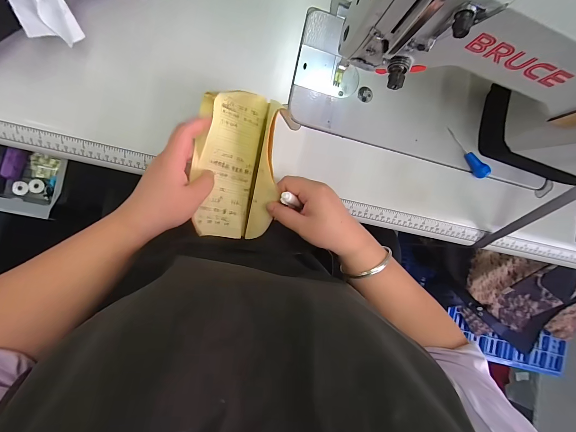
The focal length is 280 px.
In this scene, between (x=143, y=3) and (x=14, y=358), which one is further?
(x=143, y=3)

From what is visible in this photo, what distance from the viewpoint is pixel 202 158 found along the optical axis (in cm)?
33.1

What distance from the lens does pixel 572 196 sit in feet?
1.190

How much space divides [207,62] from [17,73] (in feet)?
0.780

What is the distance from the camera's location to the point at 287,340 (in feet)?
0.709

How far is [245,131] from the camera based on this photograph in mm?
350

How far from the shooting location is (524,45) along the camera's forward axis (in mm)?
254

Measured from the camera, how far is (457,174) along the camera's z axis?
1.491 ft

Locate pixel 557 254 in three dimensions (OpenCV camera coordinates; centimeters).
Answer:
(49.2, 7.1, 50.8)

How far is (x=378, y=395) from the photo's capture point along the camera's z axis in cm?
20.0

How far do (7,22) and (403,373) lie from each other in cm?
53.5

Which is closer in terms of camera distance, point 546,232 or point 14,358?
point 14,358

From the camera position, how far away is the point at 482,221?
0.479 meters

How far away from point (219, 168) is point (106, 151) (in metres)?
0.163

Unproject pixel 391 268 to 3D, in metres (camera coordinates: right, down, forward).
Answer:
(0.128, 0.065, 0.343)

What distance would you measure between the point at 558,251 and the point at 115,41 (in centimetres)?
78.3

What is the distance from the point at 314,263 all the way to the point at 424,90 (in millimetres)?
338

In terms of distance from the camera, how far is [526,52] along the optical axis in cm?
25.7

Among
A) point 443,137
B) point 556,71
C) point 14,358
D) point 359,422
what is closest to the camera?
point 359,422

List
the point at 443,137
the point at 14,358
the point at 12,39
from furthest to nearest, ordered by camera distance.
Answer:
the point at 443,137
the point at 12,39
the point at 14,358

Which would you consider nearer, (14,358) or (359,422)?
(359,422)

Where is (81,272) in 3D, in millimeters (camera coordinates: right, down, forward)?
(-196, 54, 264)

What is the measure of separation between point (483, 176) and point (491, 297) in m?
0.519
